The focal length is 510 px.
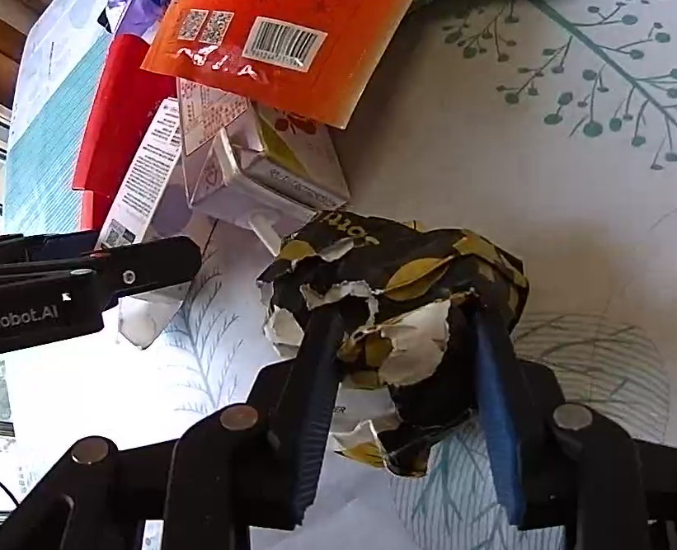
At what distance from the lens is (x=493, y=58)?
175 mm

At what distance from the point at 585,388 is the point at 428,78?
0.432ft

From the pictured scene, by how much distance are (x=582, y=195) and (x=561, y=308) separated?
3.8 centimetres

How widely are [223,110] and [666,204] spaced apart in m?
0.152

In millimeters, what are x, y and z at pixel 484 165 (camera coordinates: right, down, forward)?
(51, -38, 171)

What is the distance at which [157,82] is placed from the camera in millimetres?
243

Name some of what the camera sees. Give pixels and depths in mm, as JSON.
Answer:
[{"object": "crumpled black-and-yellow paper wad", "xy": [397, 301], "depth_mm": 120}]

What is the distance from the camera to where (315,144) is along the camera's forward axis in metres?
0.188

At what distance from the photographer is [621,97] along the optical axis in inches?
5.76

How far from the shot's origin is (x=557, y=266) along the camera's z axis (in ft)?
0.496

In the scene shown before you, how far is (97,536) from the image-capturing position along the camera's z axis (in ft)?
0.193

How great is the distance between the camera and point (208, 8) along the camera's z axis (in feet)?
0.547

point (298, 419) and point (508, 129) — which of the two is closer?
point (298, 419)

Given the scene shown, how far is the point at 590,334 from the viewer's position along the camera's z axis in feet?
0.465

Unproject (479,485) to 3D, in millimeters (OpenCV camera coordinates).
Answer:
(43, 71, 152)

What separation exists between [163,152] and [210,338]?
0.085 metres

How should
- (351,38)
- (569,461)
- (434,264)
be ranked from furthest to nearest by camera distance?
(351,38) > (434,264) > (569,461)

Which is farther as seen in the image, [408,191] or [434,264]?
[408,191]
